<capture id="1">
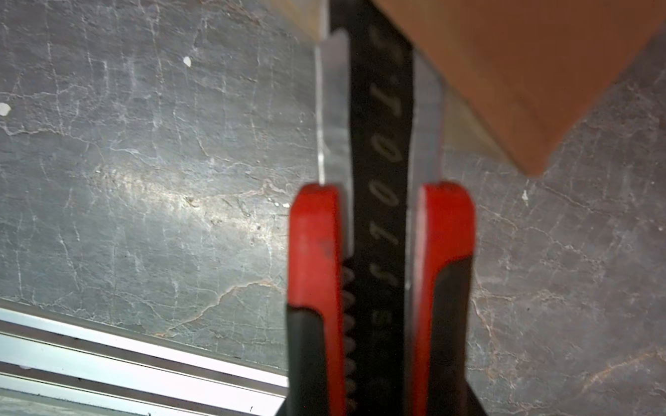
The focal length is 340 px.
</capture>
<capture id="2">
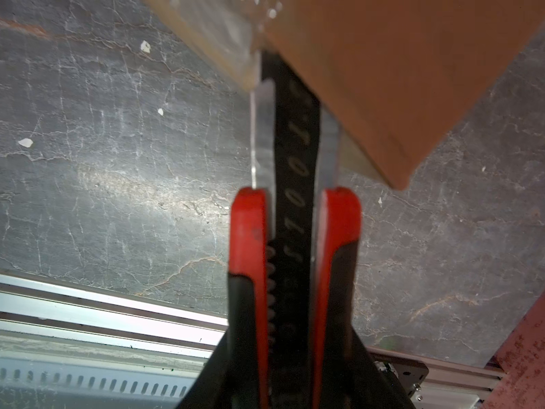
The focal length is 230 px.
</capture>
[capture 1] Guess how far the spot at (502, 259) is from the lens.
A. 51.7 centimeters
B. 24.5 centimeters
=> B
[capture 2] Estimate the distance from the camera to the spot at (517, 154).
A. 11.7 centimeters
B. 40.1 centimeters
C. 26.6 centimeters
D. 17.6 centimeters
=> C
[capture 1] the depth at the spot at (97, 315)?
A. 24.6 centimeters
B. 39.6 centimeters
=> A
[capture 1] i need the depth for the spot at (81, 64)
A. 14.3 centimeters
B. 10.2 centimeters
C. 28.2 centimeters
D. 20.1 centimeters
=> D
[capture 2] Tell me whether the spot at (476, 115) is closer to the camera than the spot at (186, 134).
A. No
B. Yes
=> A
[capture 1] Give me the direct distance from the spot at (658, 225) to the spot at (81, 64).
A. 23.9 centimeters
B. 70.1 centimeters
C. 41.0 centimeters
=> C
